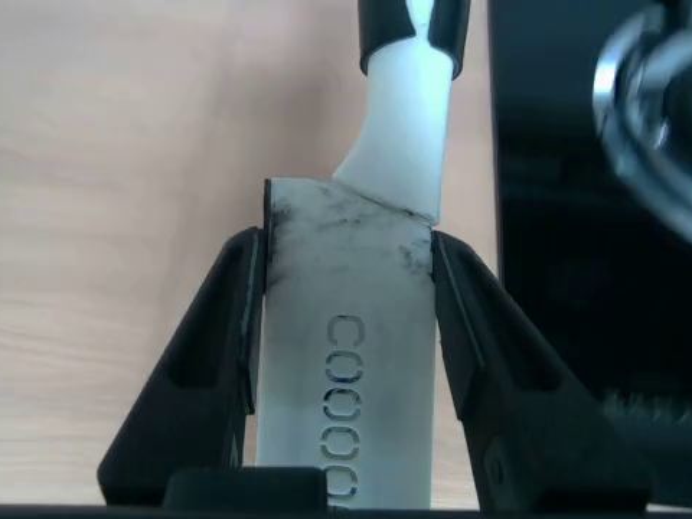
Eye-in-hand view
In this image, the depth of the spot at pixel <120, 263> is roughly 28.0 cm.
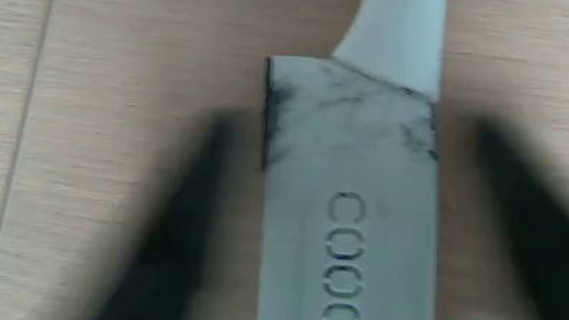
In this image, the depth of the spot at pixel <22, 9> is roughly 13.9 cm.
